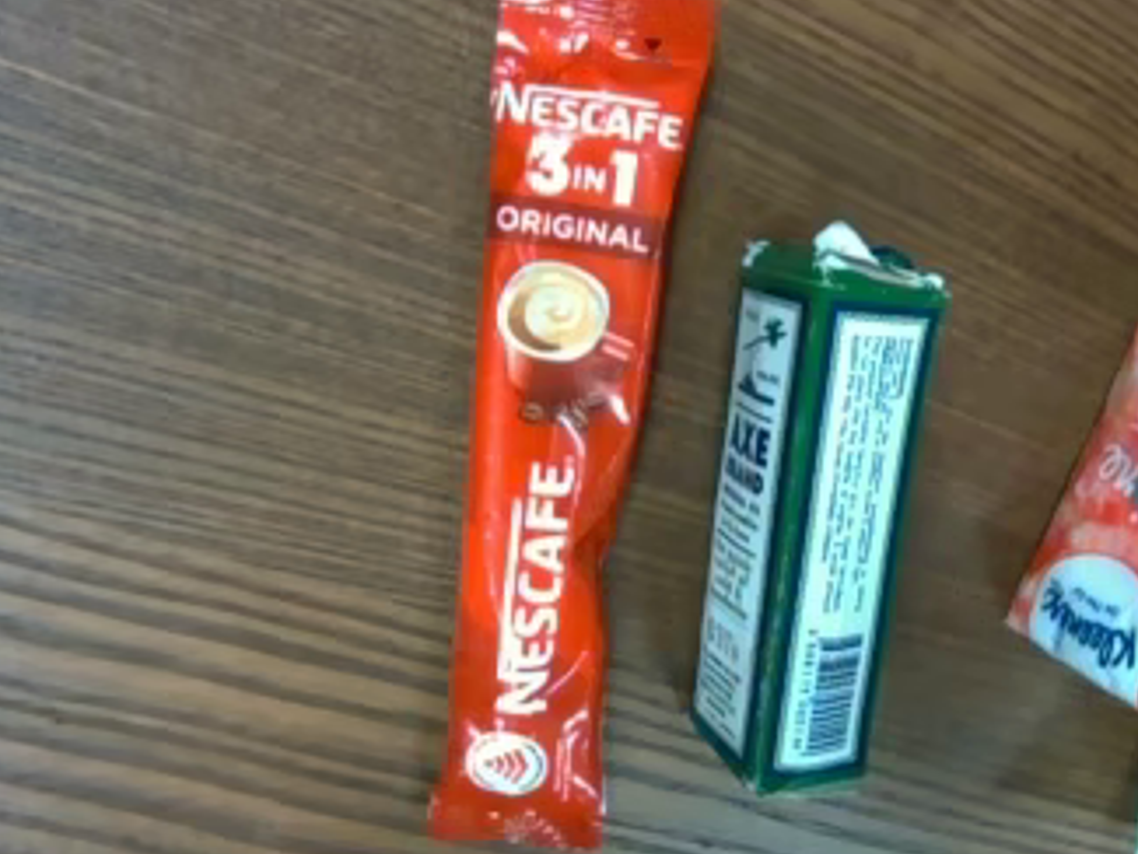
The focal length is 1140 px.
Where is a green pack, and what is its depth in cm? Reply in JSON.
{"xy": [842, 309], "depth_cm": 18.1}
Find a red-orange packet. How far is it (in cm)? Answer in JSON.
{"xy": [600, 33], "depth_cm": 17.7}
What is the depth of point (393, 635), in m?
0.208
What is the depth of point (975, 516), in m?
0.247
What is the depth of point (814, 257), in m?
0.184
